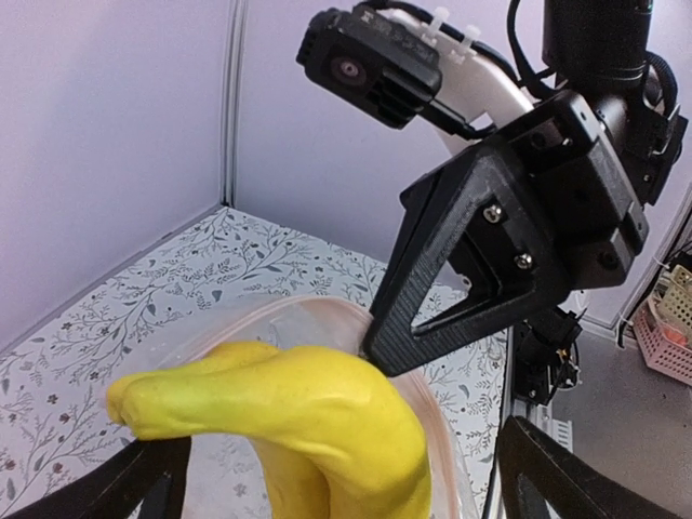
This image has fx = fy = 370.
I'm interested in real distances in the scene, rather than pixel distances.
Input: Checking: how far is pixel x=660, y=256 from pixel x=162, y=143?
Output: 105.7 centimeters.
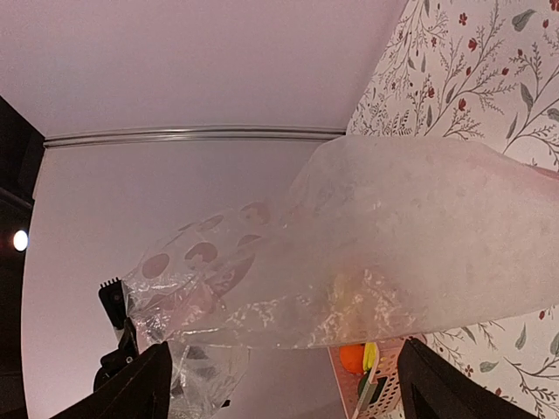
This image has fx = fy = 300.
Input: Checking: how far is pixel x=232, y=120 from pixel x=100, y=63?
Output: 37.5 centimeters.
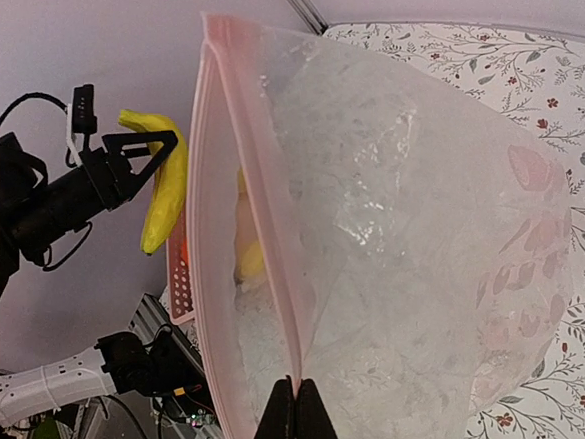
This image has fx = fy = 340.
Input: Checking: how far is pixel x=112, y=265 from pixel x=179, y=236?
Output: 17.3 centimeters.
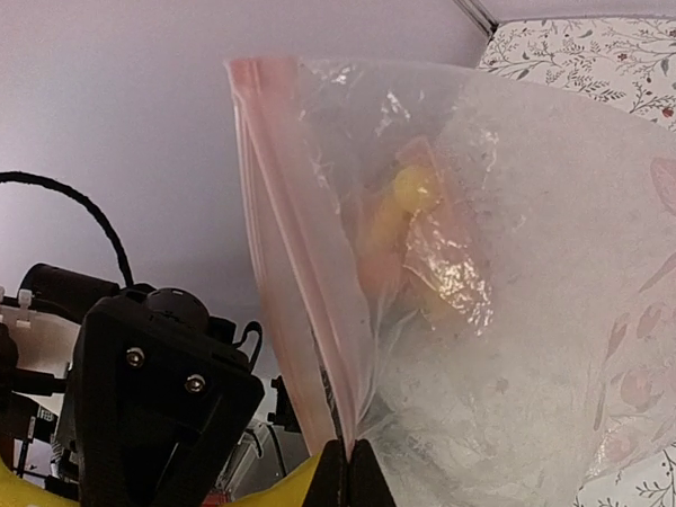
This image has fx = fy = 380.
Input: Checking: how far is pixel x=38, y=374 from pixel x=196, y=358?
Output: 7.4 centimeters.
